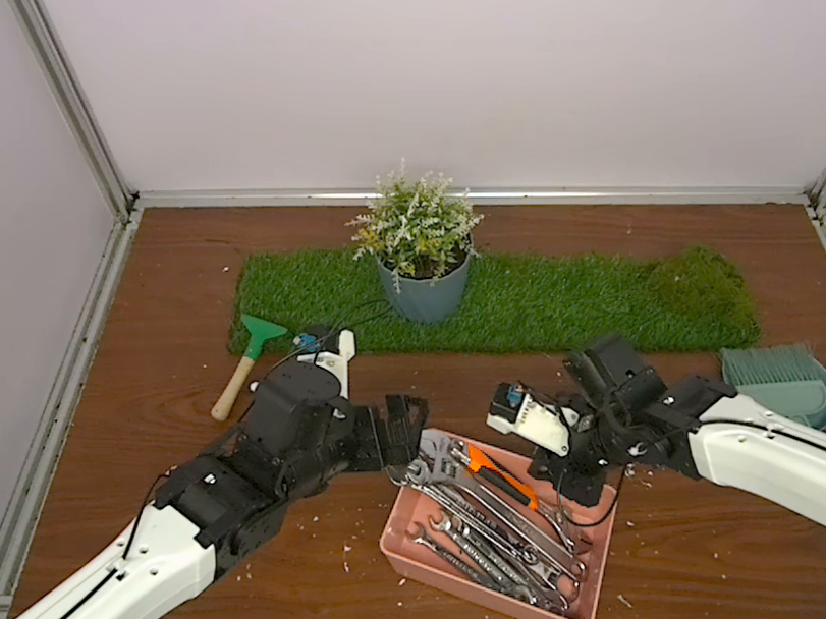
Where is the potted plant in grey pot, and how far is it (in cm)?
(419, 227), 94.7 cm
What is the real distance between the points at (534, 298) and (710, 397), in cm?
47.4
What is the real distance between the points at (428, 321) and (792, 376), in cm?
50.2
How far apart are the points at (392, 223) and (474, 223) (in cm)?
10.7
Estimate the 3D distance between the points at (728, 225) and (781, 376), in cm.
30.0
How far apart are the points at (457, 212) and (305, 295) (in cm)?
27.9
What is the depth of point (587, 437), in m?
0.753
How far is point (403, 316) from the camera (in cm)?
105.9
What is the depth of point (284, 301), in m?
1.092
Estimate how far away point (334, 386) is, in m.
0.627
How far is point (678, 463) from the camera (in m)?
0.629
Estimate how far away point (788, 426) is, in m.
0.564
